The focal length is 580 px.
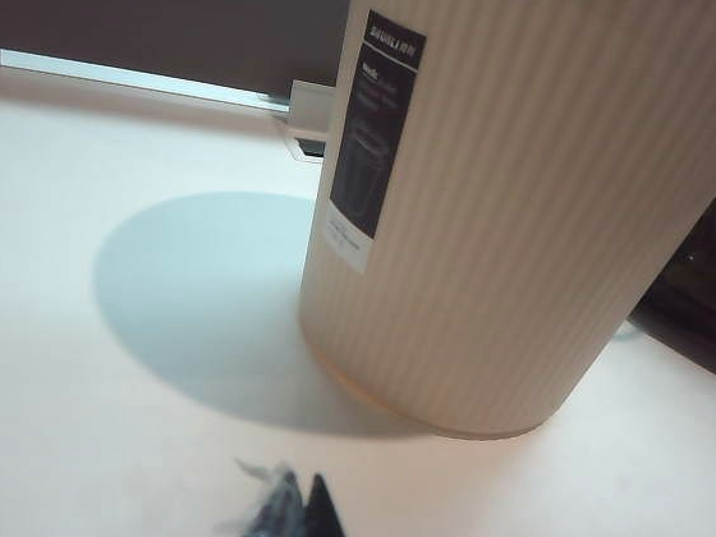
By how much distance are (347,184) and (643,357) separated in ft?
1.009

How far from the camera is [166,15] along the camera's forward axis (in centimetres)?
63.7

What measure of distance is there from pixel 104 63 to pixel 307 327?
0.460 m

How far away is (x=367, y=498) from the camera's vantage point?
280 millimetres

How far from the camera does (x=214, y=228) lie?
1.494 ft

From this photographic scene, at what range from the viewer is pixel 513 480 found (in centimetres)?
31.5

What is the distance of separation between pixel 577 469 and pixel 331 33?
56.7 centimetres

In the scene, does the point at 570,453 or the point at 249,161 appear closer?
the point at 570,453

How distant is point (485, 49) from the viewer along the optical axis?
22.8 centimetres

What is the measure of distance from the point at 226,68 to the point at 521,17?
541 millimetres

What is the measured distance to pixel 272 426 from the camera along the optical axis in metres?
0.302

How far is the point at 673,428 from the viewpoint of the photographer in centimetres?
39.4

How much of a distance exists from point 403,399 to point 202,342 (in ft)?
0.399

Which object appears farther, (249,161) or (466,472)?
(249,161)

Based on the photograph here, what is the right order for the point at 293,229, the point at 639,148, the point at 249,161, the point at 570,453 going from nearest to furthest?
the point at 639,148 < the point at 570,453 < the point at 293,229 < the point at 249,161

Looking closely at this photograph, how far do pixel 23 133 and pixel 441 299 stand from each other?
1.376 ft

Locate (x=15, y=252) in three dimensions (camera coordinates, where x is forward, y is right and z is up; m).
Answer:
(0.366, -0.214, 0.010)

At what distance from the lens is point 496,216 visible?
257mm

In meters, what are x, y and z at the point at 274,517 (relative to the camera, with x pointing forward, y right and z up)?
(0.084, -0.012, -0.036)

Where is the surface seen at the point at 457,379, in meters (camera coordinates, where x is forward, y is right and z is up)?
(0.308, 0.053, -0.059)

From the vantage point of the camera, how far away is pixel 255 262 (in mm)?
430

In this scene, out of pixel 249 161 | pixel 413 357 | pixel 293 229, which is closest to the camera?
pixel 413 357

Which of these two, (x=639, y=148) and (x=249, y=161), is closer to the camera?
(x=639, y=148)
